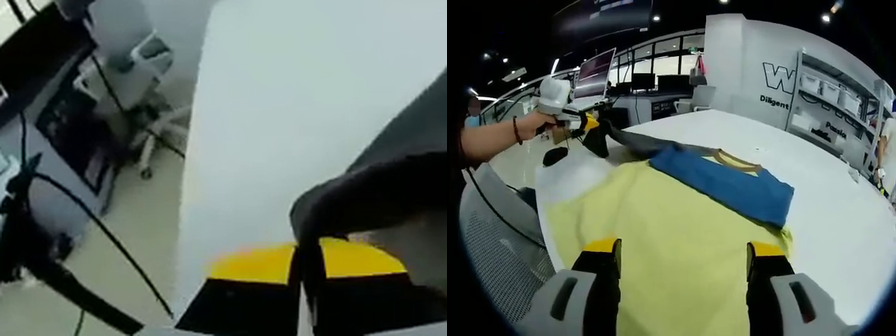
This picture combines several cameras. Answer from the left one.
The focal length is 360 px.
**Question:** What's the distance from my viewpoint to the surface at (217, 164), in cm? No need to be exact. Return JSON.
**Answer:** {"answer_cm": 36}

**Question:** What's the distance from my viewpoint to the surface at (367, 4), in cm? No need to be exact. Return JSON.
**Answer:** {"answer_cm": 44}

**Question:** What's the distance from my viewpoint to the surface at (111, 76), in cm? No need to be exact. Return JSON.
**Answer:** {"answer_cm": 209}

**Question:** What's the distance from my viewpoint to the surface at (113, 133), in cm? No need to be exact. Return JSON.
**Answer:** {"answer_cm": 229}

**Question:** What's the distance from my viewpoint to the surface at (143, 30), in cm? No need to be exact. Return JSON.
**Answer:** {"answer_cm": 191}

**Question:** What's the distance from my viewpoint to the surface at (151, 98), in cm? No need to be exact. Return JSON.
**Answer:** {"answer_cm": 218}

